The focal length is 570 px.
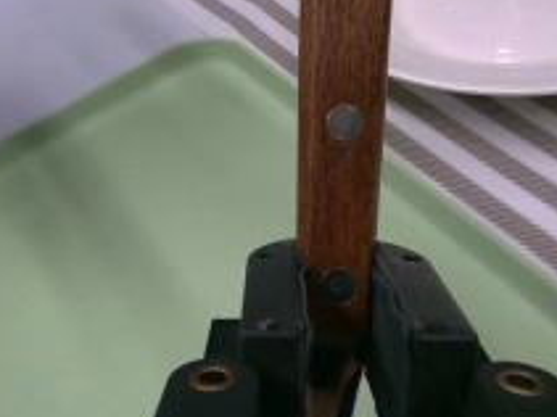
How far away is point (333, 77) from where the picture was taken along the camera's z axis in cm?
8.4

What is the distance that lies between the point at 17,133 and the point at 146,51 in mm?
94

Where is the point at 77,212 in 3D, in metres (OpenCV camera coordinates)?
(-0.097, 0.002, 0.277)

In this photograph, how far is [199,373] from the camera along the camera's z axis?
0.228ft

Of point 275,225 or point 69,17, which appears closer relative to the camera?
point 275,225

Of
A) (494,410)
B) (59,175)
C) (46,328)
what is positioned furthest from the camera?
(59,175)

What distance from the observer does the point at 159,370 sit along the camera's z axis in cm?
21.5

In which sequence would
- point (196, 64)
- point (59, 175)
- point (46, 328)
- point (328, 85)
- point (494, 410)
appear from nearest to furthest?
1. point (494, 410)
2. point (328, 85)
3. point (46, 328)
4. point (59, 175)
5. point (196, 64)

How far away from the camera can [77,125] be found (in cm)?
31.8

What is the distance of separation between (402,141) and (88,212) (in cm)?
15.3

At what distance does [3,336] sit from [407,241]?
17.3 cm

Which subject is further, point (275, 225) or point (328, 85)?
point (275, 225)

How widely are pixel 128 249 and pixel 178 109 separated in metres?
0.092

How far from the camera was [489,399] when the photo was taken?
64mm

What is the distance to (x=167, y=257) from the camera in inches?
9.78

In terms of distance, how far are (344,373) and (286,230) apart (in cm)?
15.4

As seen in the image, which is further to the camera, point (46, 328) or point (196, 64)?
point (196, 64)

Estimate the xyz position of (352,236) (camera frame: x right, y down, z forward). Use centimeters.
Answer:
(1.2, 0.4, 9.0)

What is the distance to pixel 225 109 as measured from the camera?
0.304 metres

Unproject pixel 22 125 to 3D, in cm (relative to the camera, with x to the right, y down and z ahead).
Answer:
(-14.7, -4.7, 33.0)

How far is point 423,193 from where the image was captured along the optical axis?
23.5cm

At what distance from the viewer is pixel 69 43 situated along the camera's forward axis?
0.377m

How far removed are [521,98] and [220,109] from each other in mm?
148
